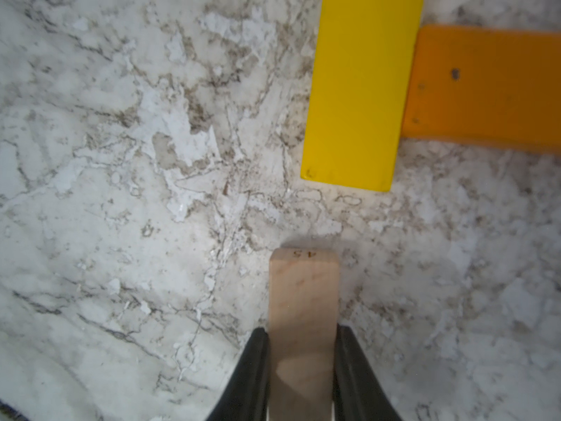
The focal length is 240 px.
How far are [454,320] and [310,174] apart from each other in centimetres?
7.8

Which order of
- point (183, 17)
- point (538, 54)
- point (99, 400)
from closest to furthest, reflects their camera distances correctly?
point (538, 54) → point (183, 17) → point (99, 400)

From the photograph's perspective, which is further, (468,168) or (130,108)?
(130,108)

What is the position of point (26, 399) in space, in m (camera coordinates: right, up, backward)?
(-0.143, -0.100, -0.144)

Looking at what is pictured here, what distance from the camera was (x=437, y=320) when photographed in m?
0.089

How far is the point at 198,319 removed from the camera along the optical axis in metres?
0.113

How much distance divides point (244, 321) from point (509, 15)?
14.5 cm

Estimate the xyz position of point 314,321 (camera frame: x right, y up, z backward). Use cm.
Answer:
(1.2, -3.6, -8.2)

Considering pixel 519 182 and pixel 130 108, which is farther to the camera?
pixel 130 108

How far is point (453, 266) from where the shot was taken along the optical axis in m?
0.086

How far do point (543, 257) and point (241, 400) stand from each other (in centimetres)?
11.0

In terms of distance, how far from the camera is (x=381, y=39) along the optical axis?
0.226ft

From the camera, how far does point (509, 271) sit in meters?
0.081

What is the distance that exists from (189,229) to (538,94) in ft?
0.422

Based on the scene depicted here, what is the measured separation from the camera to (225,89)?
0.097 metres

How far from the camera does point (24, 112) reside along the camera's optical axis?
11.9cm

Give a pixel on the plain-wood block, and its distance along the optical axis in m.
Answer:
(303,287), 0.081 m

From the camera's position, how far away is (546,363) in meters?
0.082
